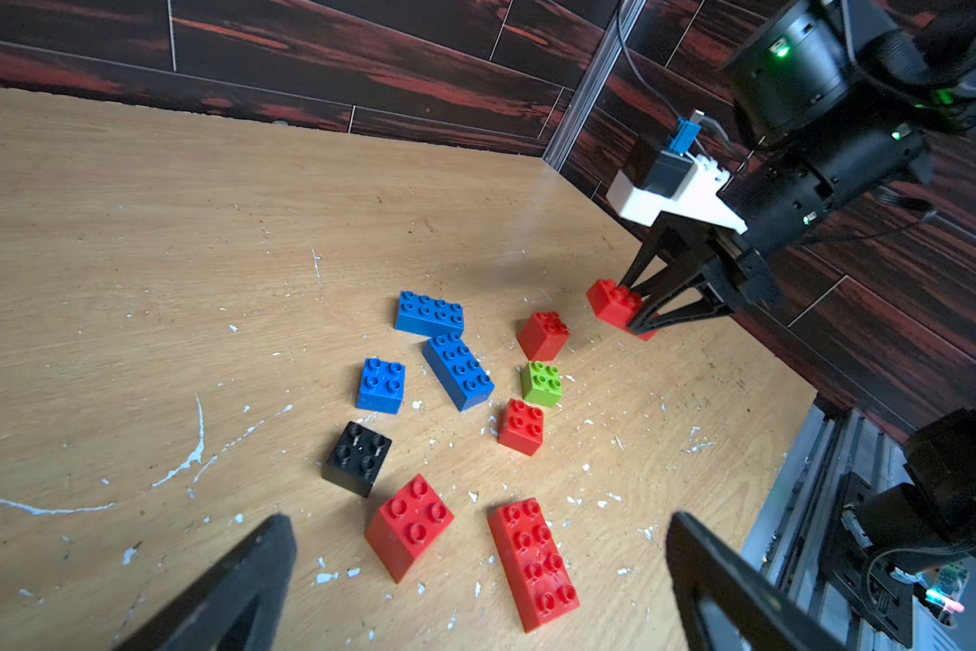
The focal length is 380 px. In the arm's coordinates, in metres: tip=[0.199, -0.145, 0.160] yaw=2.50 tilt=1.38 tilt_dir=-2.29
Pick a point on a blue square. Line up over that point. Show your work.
Blue square: pixel (384, 375)
Where the gripper would land: below the image
Offset right in the image ~ -0.017 m
Offset up in the image ~ 0.152 m
Image right, in the arm's axes = (cos(yaw), sin(yaw)) = (cos(2.50), sin(2.50)) = (-0.801, 0.598)
Image up, in the arm's axes = (-sin(yaw), cos(yaw)) = (-0.598, -0.801)
Move = offset right * image right + offset up * image up = -0.017 * (-0.801, 0.598) + 0.152 * (-0.598, -0.801) = (-0.077, -0.132) m
Goal = tip + move = (0.199, -0.145) + (-0.077, -0.132) = (0.122, -0.277) m
Distance to move = sqrt((-0.077)**2 + (-0.132)**2) = 0.153 m
Already lined up (within 0.02 m)? 0.153 >= 0.02, so no
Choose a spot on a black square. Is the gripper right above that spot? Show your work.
Black square: pixel (361, 448)
Where the gripper would land: below the image
Offset right in the image ~ -0.021 m
Offset up in the image ~ 0.094 m
Image right, in the arm's axes = (cos(yaw), sin(yaw)) = (cos(2.50), sin(2.50)) = (-0.801, 0.598)
Image up, in the arm's axes = (-sin(yaw), cos(yaw)) = (-0.598, -0.801)
Move = offset right * image right + offset up * image up = -0.021 * (-0.801, 0.598) + 0.094 * (-0.598, -0.801) = (-0.039, -0.088) m
Goal = tip + move = (0.199, -0.145) + (-0.039, -0.088) = (0.160, -0.233) m
Distance to move = sqrt((-0.039)**2 + (-0.088)**2) = 0.096 m
Lined up (within 0.02 m)? 0.096 >= 0.02, so no
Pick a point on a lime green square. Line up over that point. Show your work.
Lime green square: pixel (543, 389)
Where the gripper would land: below the image
Offset right in the image ~ 0.124 m
Offset up in the image ~ 0.184 m
Image right, in the arm's axes = (cos(yaw), sin(yaw)) = (cos(2.50), sin(2.50)) = (-0.801, 0.598)
Image up, in the arm's axes = (-sin(yaw), cos(yaw)) = (-0.598, -0.801)
Move = offset right * image right + offset up * image up = 0.124 * (-0.801, 0.598) + 0.184 * (-0.598, -0.801) = (-0.209, -0.073) m
Goal = tip + move = (0.199, -0.145) + (-0.209, -0.073) = (-0.010, -0.218) m
Distance to move = sqrt((-0.209)**2 + (-0.073)**2) = 0.221 m
Already lined up (within 0.02 m)? 0.221 >= 0.02, so no
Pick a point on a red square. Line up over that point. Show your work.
Red square: pixel (524, 418)
Where the gripper would land: below the image
Offset right in the image ~ 0.100 m
Offset up in the image ~ 0.150 m
Image right, in the arm's axes = (cos(yaw), sin(yaw)) = (cos(2.50), sin(2.50)) = (-0.801, 0.598)
Image up, in the arm's axes = (-sin(yaw), cos(yaw)) = (-0.598, -0.801)
Move = offset right * image right + offset up * image up = 0.100 * (-0.801, 0.598) + 0.150 * (-0.598, -0.801) = (-0.170, -0.060) m
Goal = tip + move = (0.199, -0.145) + (-0.170, -0.060) = (0.029, -0.205) m
Distance to move = sqrt((-0.170)**2 + (-0.060)**2) = 0.180 m
Already lined up (within 0.02 m)? 0.180 >= 0.02, so no
